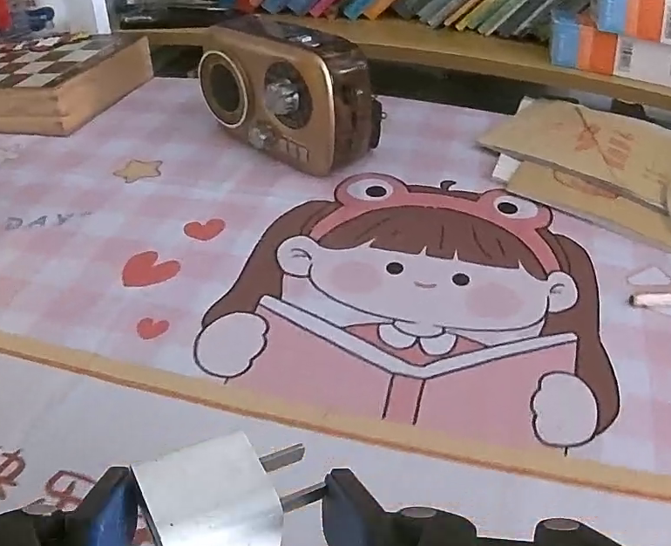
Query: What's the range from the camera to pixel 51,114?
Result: approx. 0.497 m
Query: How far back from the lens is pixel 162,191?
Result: approx. 0.428 m
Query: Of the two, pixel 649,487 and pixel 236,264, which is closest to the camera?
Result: pixel 649,487
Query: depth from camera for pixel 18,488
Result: approx. 0.237 m
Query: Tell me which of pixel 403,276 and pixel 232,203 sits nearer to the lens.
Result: pixel 403,276
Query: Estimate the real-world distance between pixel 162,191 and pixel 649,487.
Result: approx. 0.344 m
